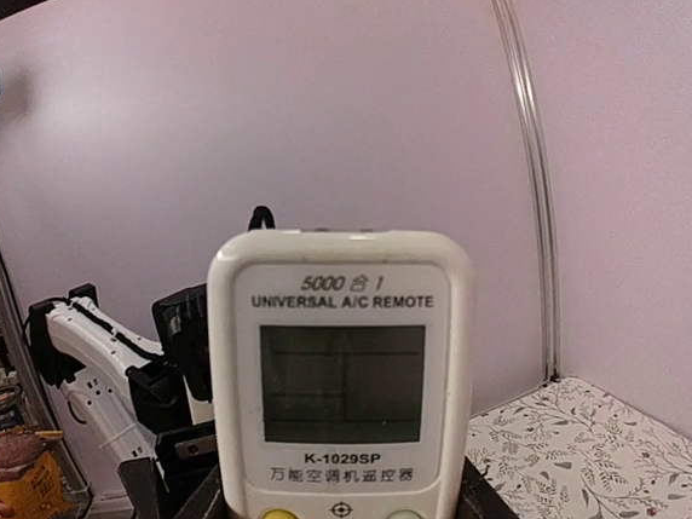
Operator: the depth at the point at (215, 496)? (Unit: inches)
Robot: 2.9 inches
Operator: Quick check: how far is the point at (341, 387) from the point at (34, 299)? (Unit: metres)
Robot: 0.722 metres
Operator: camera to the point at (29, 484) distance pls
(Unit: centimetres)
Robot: 45.7 centimetres
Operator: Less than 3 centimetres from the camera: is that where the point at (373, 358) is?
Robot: No
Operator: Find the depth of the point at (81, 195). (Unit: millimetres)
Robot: 570 millimetres
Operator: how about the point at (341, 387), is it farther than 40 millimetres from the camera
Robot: Yes
